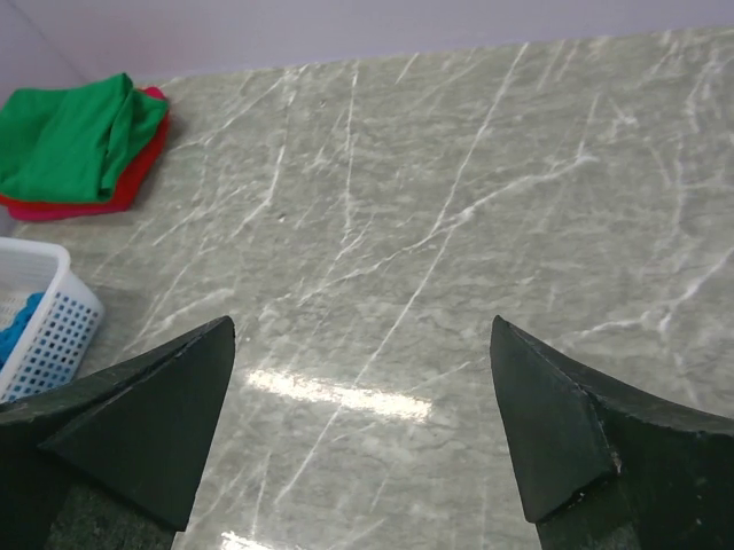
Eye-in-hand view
**Question:** Check which of point column 524, row 355 and point column 631, row 36 is farther from the camera.
**Answer:** point column 631, row 36

**Question:** Estimate the camera's range to point column 637, row 218.
**Answer:** approximately 442 mm

**Question:** camera to point column 165, row 509 distance pls
**Answer:** approximately 103 mm

**Question:** Can you estimate how far point column 524, row 355 is from point column 637, row 218?
**Answer:** approximately 403 mm

**Question:** point column 279, row 47 vs point column 577, row 505, which is further away
**Answer:** point column 279, row 47

**Question:** Give me the depth of point column 242, row 515.
**Answer:** approximately 422 mm

**Question:** Distance, point column 577, row 505 to point column 165, row 509?
**Answer:** approximately 89 mm

